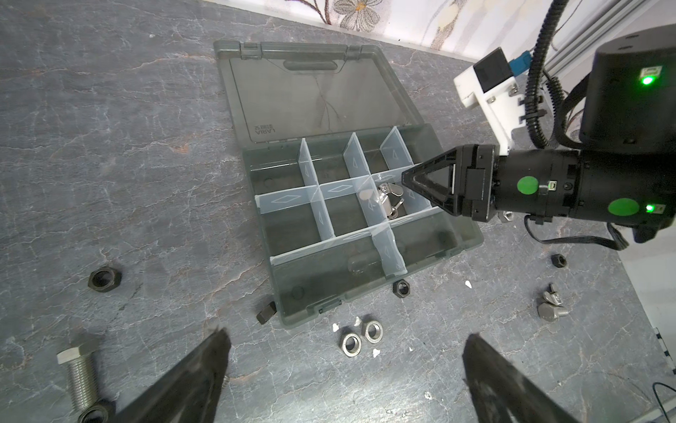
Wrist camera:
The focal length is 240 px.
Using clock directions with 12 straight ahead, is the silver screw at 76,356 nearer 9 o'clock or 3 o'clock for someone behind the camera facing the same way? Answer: 9 o'clock
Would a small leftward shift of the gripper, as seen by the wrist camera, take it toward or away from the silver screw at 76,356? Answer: toward
